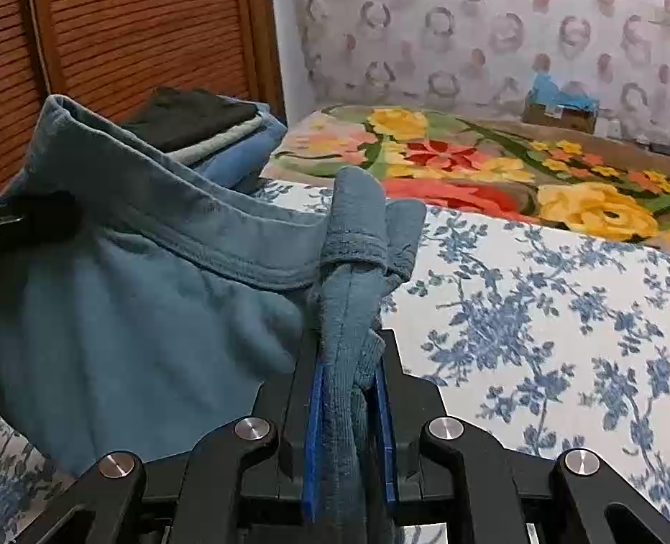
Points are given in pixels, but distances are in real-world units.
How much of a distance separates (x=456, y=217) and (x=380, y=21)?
6.192 feet

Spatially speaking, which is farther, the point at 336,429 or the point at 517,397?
the point at 517,397

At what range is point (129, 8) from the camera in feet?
2.76

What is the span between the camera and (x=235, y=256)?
0.535ft

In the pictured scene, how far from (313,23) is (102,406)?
2376mm

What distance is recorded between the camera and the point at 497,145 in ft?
4.06

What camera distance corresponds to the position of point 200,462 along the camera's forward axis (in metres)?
0.07

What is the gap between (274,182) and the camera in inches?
21.39

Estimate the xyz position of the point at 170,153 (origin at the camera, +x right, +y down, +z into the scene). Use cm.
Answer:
(-15.9, -11.2, 40.1)

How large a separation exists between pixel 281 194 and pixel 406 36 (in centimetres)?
179.3

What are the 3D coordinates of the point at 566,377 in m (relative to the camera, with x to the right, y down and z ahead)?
(0.164, 0.079, 0.286)

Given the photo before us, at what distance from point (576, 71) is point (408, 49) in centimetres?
81.9

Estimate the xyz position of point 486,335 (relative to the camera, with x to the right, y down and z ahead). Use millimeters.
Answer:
(115, 50, 328)

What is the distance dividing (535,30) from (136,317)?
209.7cm

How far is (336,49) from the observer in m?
2.14

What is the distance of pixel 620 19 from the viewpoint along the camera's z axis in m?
1.43

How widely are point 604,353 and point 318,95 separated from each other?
2317mm

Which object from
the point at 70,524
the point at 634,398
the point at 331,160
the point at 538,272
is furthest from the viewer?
the point at 331,160

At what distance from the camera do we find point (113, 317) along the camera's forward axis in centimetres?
15.3

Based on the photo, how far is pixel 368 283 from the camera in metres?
0.12

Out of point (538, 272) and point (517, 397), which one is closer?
point (517, 397)

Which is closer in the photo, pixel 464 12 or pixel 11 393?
pixel 11 393

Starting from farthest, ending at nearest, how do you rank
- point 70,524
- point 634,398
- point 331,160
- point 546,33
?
point 546,33 → point 331,160 → point 634,398 → point 70,524
